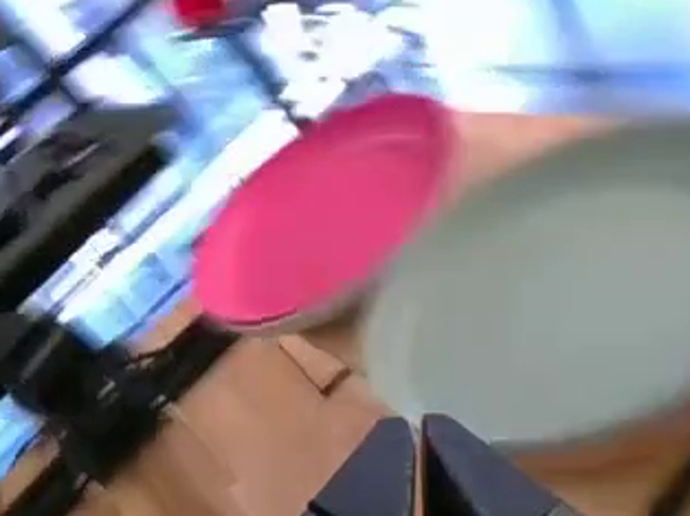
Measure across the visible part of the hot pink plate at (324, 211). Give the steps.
Physical size: about 18.7 cm
Opposite edges: (220, 319), (436, 103)
Size in pixels = sqrt((436 - 220)^2 + (319 - 103)^2) = 305 px
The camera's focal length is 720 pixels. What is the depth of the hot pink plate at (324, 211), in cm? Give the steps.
Distance from the camera = focal length * physical size / size in pixels = 720 * 18.7 / 305 = 44.1 cm
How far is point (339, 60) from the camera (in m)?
3.56
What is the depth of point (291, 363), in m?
0.69
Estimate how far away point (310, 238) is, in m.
0.47
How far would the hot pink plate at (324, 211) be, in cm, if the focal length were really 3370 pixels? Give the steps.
Distance from the camera = focal length * physical size / size in pixels = 3370 * 18.7 / 305 = 206.6 cm
